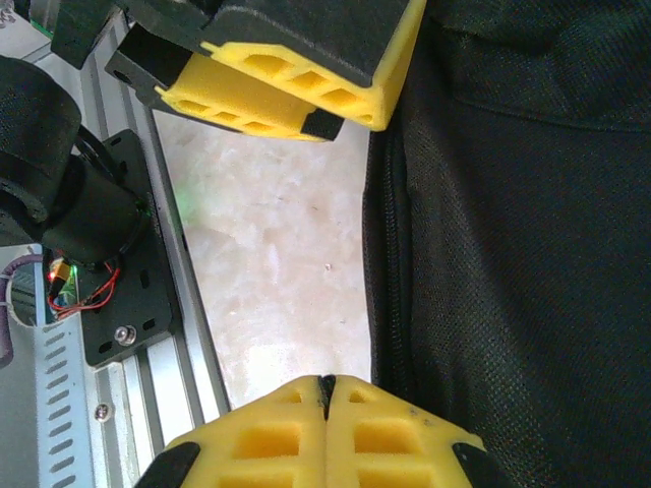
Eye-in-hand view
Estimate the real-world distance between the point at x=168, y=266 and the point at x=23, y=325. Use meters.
It's about 0.129 m.

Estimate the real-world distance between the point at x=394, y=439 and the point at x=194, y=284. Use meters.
It's about 0.234 m.

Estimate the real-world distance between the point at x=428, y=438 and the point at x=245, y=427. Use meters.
It's about 0.031 m.

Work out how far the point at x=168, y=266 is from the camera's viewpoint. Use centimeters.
The depth is 28.8 cm.

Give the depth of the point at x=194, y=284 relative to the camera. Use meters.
About 0.281 m from the camera.

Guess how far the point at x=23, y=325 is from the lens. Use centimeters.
Depth: 30.5 cm.

